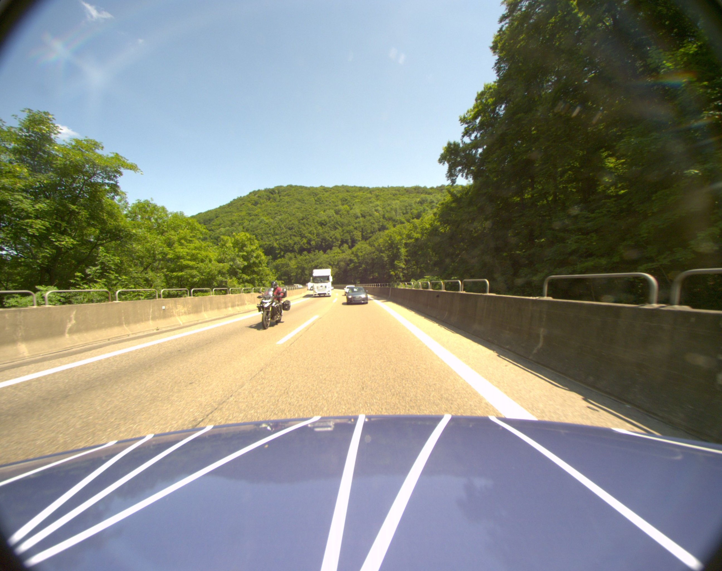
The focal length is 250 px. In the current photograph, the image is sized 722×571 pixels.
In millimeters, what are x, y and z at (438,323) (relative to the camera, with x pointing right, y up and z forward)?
(2917, -1354, 9691)

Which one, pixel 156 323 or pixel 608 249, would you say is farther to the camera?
pixel 608 249

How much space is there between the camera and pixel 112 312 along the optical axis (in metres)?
8.18

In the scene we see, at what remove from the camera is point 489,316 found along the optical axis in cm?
635

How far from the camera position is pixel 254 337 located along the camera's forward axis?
8.47 metres

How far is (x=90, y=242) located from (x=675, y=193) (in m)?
30.7

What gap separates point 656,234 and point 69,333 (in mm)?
22140

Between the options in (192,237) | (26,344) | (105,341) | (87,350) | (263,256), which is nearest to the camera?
(26,344)

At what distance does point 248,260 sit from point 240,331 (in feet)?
85.9

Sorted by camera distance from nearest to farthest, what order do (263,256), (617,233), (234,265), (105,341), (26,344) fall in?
(26,344), (105,341), (617,233), (234,265), (263,256)

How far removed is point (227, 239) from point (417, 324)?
93.7 ft

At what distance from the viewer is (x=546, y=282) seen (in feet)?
72.4

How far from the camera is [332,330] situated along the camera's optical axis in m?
9.54

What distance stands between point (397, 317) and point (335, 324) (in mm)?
3097

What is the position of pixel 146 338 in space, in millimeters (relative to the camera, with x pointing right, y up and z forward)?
(-7626, -1755, 8971)

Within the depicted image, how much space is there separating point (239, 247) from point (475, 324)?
31.2m

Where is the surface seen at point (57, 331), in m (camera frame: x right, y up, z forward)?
(-8.00, -1.12, 6.64)

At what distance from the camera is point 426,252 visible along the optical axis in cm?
7363

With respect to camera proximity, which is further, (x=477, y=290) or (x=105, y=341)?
(x=477, y=290)

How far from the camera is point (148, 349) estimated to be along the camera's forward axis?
725 cm

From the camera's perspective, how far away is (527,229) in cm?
2148

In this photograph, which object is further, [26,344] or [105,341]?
[105,341]

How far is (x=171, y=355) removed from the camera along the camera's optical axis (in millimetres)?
6504
